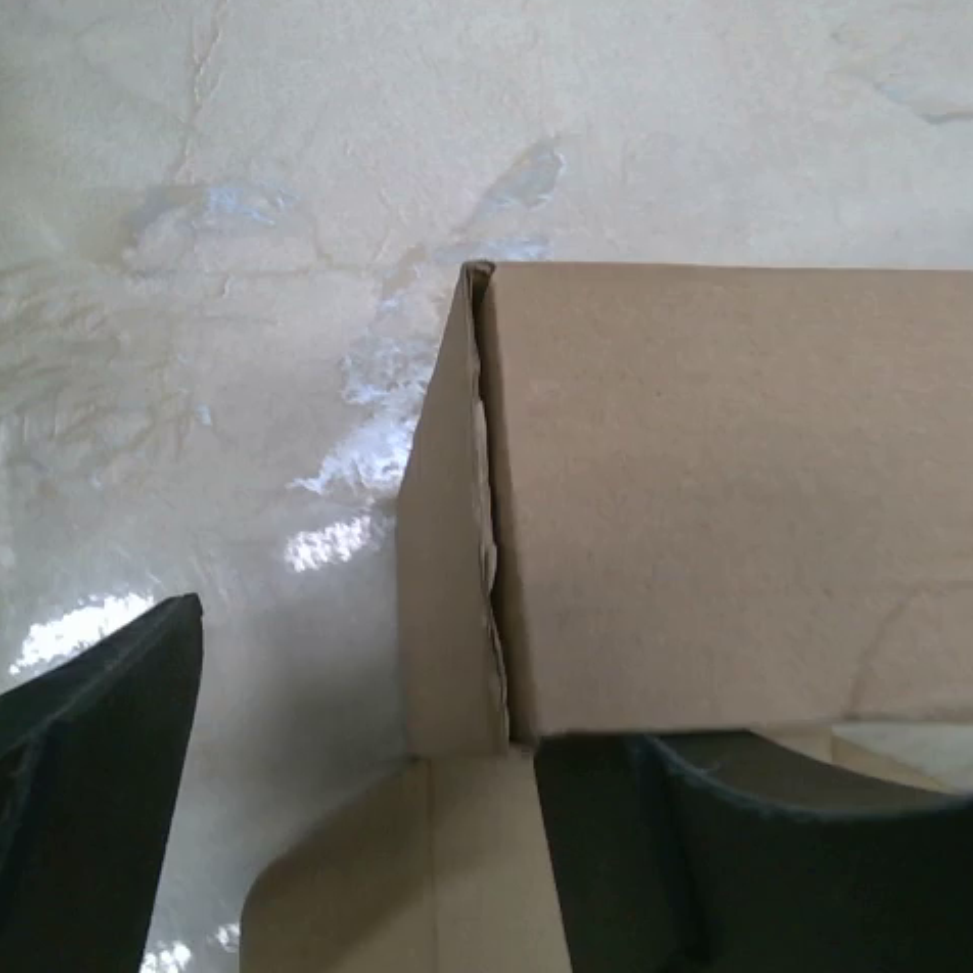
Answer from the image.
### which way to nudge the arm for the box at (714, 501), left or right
Right

